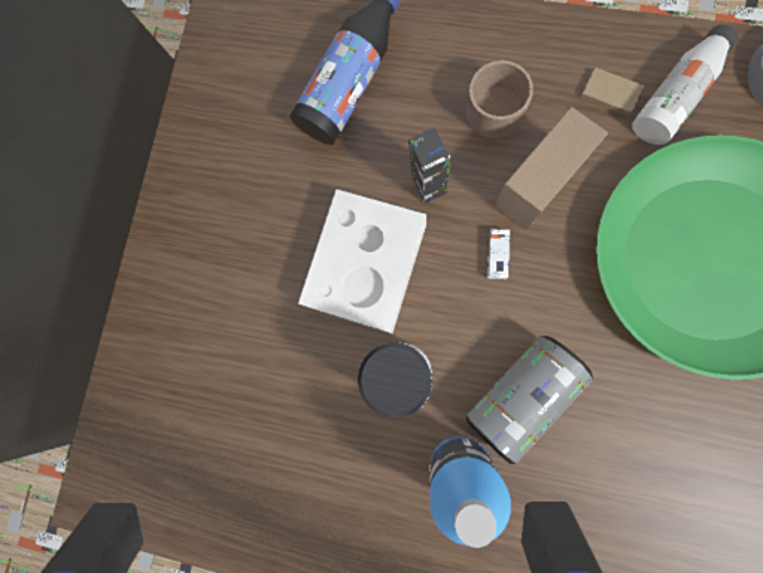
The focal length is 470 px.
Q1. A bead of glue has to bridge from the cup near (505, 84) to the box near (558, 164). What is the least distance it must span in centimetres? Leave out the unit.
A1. 3.9

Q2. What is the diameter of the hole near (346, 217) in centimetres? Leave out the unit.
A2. 2.1

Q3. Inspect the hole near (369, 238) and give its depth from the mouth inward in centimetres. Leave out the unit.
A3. 2.3

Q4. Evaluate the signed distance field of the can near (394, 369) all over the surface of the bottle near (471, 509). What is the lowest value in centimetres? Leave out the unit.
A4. 5.4

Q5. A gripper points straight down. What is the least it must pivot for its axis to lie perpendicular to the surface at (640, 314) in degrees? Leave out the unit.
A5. 29

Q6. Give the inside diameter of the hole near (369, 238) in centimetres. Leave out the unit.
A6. 3.1

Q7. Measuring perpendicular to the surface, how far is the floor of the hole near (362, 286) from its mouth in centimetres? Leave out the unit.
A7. 1.3

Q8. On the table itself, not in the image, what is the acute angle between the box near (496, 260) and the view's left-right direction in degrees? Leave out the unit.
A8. 86

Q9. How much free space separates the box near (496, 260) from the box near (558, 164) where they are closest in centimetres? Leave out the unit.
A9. 1.6

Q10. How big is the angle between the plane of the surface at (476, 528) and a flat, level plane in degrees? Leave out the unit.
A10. 0

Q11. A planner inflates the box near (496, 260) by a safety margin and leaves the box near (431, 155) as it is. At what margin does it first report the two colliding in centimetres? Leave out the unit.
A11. 6.8

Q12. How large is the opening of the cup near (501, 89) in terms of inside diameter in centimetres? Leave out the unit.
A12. 6.2

